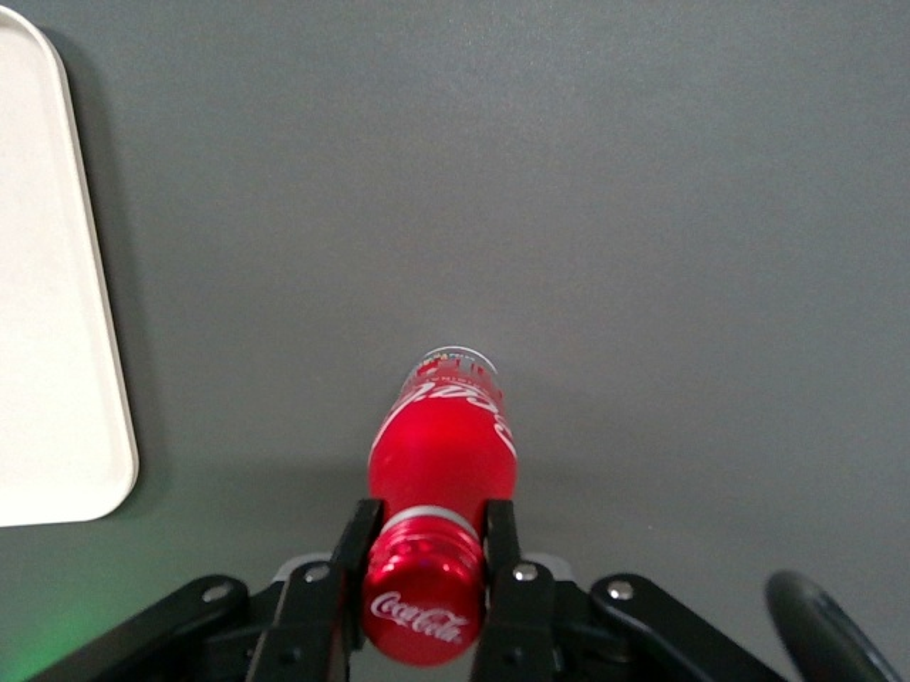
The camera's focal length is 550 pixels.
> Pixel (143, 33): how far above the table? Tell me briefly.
Its height is 0.0 centimeters.
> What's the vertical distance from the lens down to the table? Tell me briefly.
It's 28.7 centimeters up.
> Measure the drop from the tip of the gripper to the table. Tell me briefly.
The drop is 14.2 centimeters.
